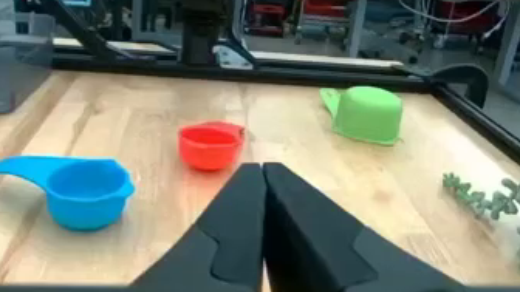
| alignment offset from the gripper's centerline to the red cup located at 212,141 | left: 0.8 cm; down: 16.2 cm |
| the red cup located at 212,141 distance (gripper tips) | 39.3 cm |
